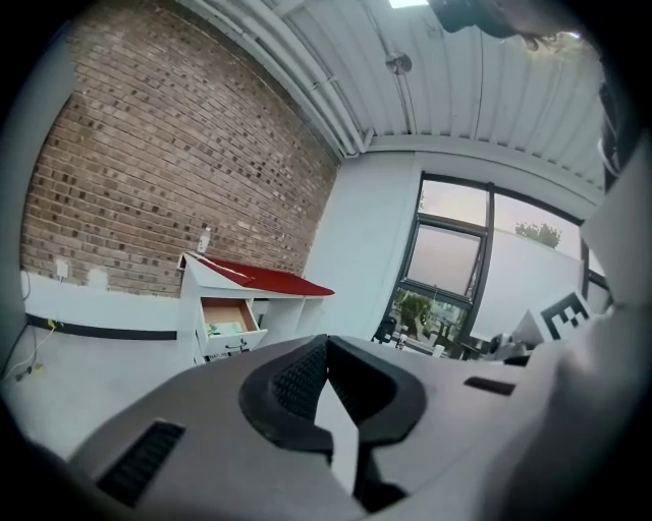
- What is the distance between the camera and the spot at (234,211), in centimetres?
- 115.2 cm
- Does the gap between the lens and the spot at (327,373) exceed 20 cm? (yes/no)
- No
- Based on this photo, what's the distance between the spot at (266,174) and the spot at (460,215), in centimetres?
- 220.0 cm
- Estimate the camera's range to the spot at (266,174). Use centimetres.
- 128.3 cm
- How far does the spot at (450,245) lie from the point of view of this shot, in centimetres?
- 151.5 cm
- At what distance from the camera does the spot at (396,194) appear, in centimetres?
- 162.8 cm
